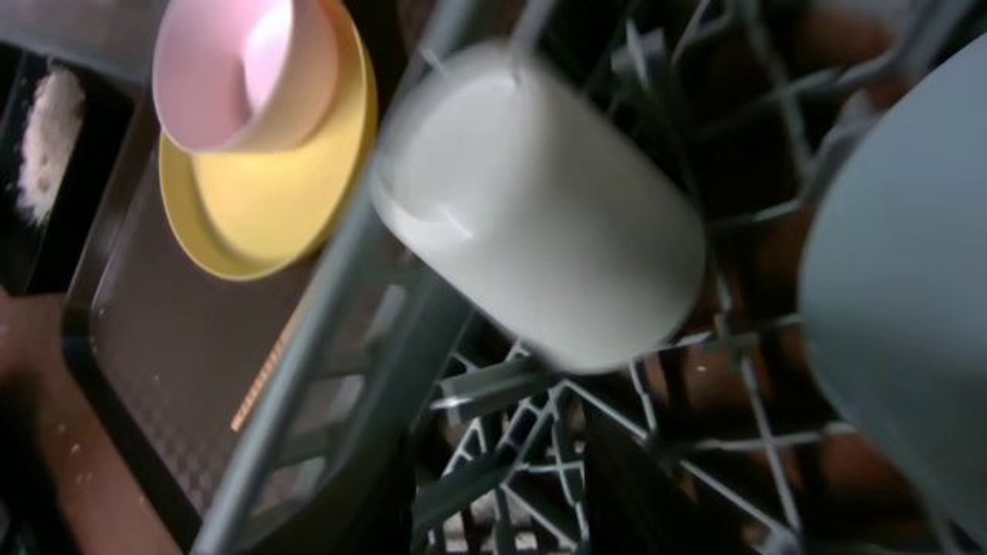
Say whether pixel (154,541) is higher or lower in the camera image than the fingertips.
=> In the camera image, pixel (154,541) appears lower than the fingertips.
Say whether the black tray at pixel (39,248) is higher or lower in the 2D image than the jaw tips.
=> The black tray at pixel (39,248) is higher in the 2D image.
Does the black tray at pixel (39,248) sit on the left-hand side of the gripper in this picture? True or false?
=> true
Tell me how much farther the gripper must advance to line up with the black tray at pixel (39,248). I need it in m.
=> Close to 0.279 meters.
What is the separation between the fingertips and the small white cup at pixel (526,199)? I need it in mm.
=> Looks like 58 millimeters.
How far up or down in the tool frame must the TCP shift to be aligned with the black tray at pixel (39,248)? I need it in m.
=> The up/down move of the end effector in its own frame that lines it up with the black tray at pixel (39,248) is 0.068 meters down.
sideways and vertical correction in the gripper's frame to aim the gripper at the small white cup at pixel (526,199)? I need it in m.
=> Shift 0.009 meters to the right and 0.038 meters up.
